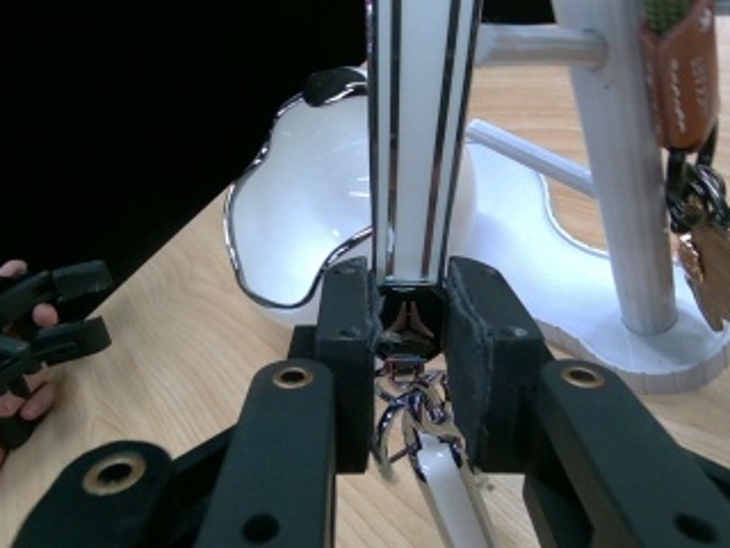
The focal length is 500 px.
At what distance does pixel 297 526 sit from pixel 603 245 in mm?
232

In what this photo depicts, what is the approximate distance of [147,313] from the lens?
415mm

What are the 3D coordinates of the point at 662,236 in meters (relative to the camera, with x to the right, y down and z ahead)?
(0.096, -0.012, 0.159)

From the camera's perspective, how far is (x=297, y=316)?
21.6 centimetres

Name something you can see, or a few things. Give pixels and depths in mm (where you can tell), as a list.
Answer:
- white stand (617, 172): 143 mm
- brown key fob (710, 259): 152 mm
- flat white strap (423, 138)

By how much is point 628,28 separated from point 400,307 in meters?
0.084

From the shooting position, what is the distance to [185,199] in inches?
22.22

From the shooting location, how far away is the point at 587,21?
0.113m

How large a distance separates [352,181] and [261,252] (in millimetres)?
66

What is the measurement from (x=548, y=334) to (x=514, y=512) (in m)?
0.076

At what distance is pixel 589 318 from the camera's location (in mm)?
206

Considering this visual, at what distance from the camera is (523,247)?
0.249m

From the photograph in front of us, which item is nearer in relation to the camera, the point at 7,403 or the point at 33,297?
the point at 7,403

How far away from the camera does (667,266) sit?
16.9 cm

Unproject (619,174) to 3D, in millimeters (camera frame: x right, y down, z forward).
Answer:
(74, -29, 143)

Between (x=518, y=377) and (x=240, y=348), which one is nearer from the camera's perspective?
(x=518, y=377)

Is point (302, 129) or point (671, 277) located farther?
point (302, 129)

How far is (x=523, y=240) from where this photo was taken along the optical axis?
252 millimetres
